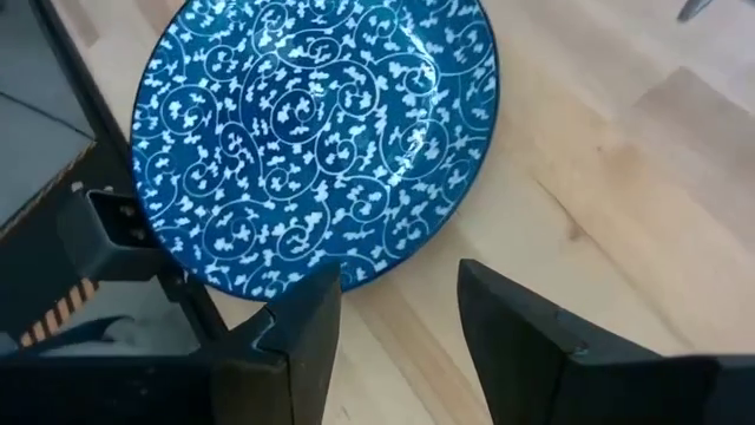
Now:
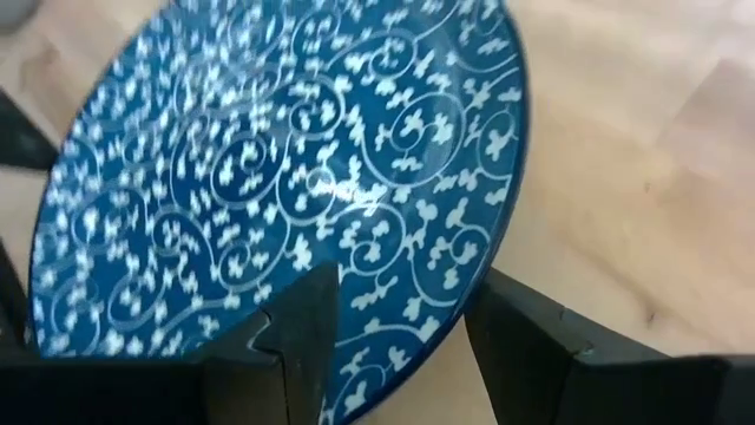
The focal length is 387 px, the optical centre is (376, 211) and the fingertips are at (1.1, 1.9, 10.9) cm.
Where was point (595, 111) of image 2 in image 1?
[573, 86]
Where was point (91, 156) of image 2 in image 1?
[180, 54]
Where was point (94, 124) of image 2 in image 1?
[186, 26]
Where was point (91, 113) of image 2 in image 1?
[185, 15]
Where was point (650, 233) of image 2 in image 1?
[591, 181]
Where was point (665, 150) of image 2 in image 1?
[620, 126]
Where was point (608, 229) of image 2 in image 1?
[563, 173]
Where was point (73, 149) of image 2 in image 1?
[167, 43]
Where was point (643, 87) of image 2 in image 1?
[619, 76]
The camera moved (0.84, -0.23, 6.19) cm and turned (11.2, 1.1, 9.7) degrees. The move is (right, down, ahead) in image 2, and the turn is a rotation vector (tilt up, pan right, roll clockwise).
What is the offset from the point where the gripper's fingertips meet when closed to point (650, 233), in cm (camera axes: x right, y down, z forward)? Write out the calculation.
Same point in image 1: (591, 181)
Lens distortion: small
Without the rotation = (591, 181) rotated by (-11.2, -1.1, -9.7) degrees = (579, 222)
Shift in x = 579 - 650 = -71 px
Pixels from centre = 579 - 376 = 203 px
Depth = (focal length * move right - pixels from centre * move ahead) / shift = (387 * 0.84 - 203 * 6.19) / (-71) = (325.08 - 1256.57) / (-71) = -931.49 / (-71) = 13.1 cm
Right of the camera: about 9.4 cm
Down from the camera: about 0.8 cm
Offset = (right, down, depth) - fingertips = (9.4, 0.8, 13.1) - (1.1, 1.9, 10.9) = (8.3, -1.1, 2.2) cm
Between the fingers? no
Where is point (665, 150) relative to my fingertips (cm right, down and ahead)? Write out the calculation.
Same point in image 1: (620, 126)
Lens distortion: small
Without the rotation = (620, 126) rotated by (-11.2, -1.1, -9.7) degrees = (591, 166)
Shift in x = 591 - 665 = -74 px
Pixels from centre = 591 - 376 = 215 px
Depth = (focal length * move right - pixels from centre * move ahead) / shift = (387 * 0.84 - 215 * 6.19) / (-74) = (325.08 - 1330.85) / (-74) = -1005.77 / (-74) = 13.6 cm
Right of the camera: about 10.4 cm
Down from the camera: about -2.1 cm
Offset = (right, down, depth) - fingertips = (10.4, -2.1, 13.6) - (1.1, 1.9, 10.9) = (9.3, -4.0, 2.7) cm
Between the fingers? no
